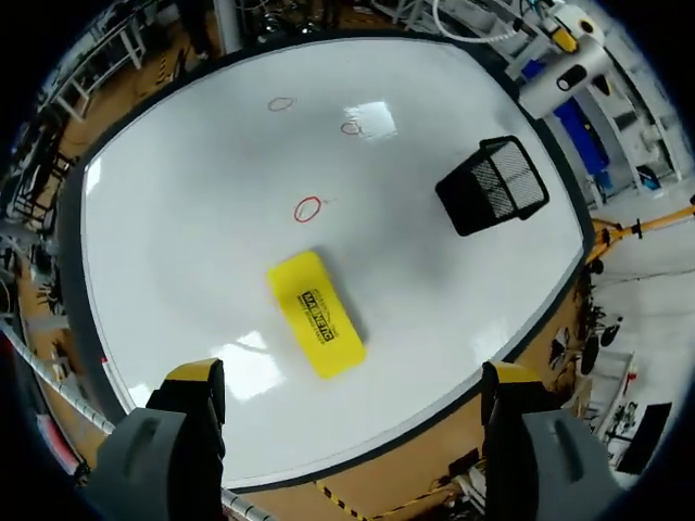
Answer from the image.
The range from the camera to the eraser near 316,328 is 18.7 centimetres.
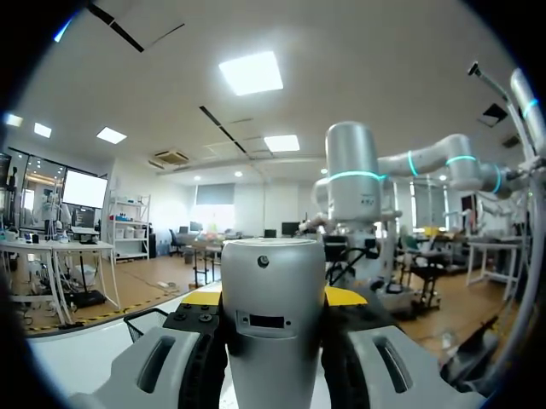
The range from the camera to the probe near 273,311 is 6.9 centimetres.
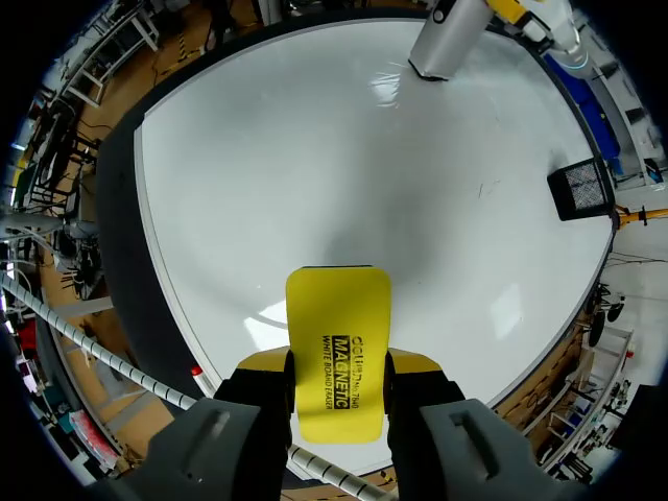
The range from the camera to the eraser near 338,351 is 9.2 centimetres.
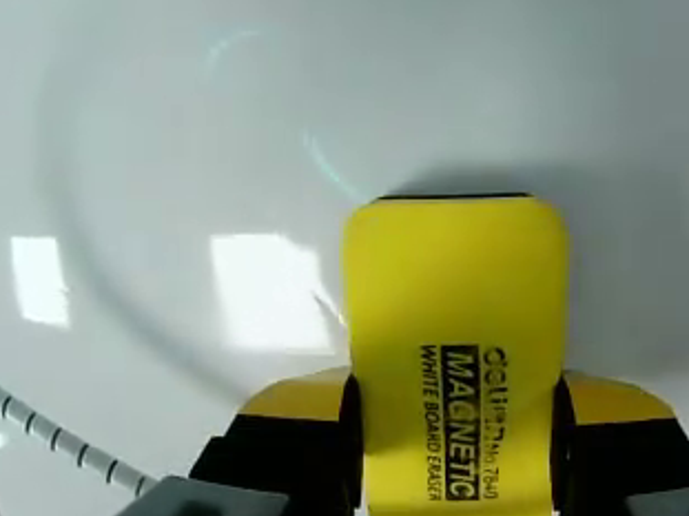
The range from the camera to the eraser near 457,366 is 9.5 centimetres.
